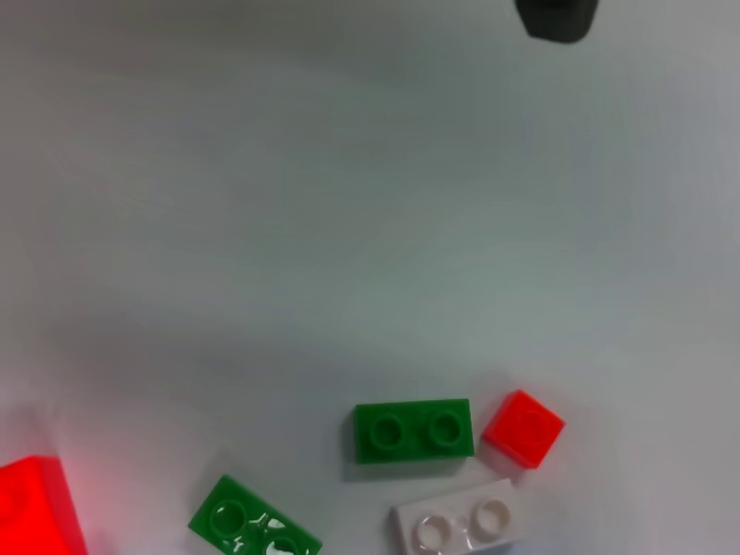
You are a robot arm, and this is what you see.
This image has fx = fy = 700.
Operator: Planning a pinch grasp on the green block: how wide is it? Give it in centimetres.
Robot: 1.6
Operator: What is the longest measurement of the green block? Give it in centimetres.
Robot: 3.1
